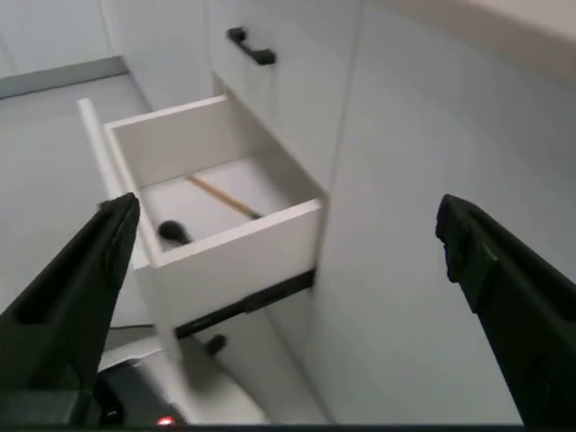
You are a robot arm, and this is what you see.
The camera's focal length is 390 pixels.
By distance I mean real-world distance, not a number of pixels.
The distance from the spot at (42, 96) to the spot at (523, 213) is 186 centimetres.
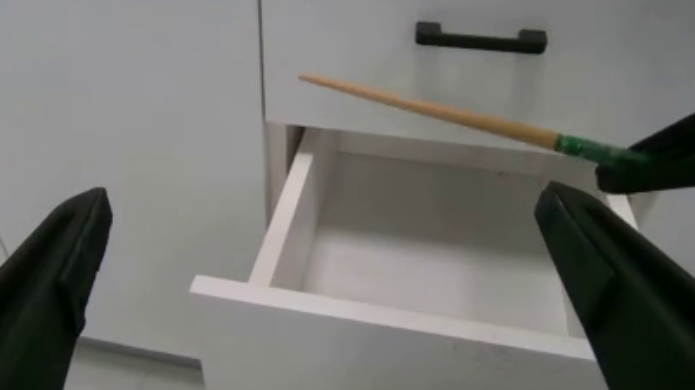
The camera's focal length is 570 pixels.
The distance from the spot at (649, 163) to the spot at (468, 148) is 42 centimetres.
